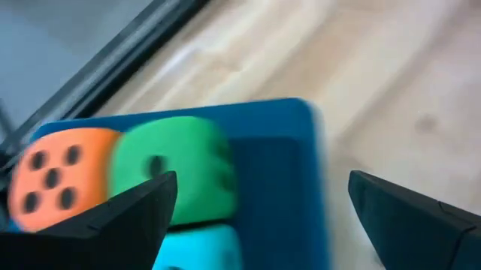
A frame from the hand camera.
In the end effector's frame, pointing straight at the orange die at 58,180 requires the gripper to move down.
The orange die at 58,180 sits 16.7 centimeters from the gripper's fingertips.
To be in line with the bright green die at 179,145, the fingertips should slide 5.5 centimeters to the left.
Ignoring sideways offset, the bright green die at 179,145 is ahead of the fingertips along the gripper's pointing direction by 6.4 centimeters.
